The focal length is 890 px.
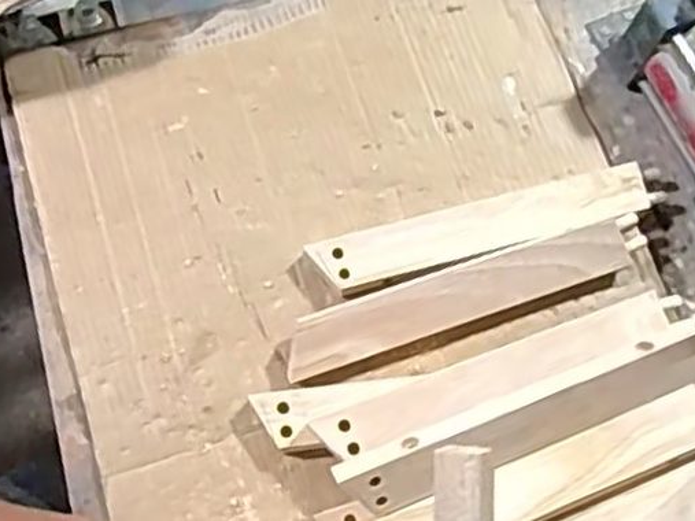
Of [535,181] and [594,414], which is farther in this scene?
[535,181]

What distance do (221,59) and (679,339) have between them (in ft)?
1.45

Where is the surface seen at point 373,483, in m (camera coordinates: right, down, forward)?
(0.018, 0.159, 0.633)

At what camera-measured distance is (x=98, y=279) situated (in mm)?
712

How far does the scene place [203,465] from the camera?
68.3cm

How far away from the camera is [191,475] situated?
0.68 meters

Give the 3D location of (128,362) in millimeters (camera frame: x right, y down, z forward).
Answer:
(-174, 81, 695)

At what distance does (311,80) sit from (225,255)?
0.18 metres

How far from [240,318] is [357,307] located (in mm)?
97

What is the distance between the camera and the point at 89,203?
28.62 inches

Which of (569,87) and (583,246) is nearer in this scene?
(583,246)

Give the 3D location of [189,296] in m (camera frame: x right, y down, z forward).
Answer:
(-0.128, 0.029, 0.715)

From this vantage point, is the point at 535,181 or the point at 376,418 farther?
the point at 535,181

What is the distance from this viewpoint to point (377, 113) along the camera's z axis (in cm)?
77.1

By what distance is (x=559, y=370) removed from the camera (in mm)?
670

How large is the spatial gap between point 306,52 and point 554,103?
0.737 feet

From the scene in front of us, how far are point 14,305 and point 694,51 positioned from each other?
1127 millimetres

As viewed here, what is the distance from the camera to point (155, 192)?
73.7cm

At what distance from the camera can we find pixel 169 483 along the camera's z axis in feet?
2.22

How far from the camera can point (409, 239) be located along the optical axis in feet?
2.37

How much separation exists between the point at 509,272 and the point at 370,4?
0.921 ft
